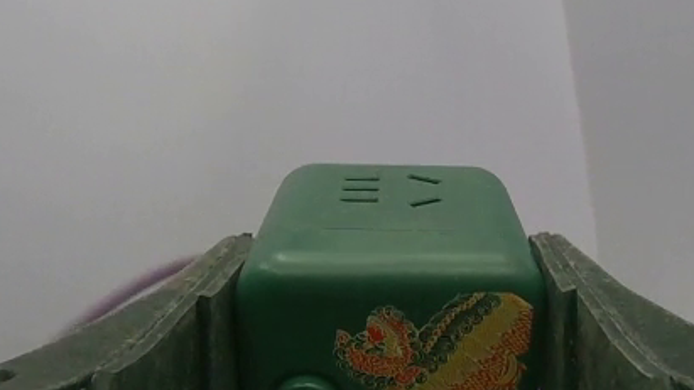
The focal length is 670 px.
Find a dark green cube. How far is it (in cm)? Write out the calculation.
Position in the image: (392, 287)
Edges: (238, 336), (542, 336)
Size in the image = 542 - 238 = 304 px
Real size ≈ 5.3 cm
Depth = focal length × real size / size in the image = 670 × 5.3 / 304 = 11.7 cm
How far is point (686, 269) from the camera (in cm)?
84.5
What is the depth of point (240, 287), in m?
0.115
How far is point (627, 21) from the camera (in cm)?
81.6
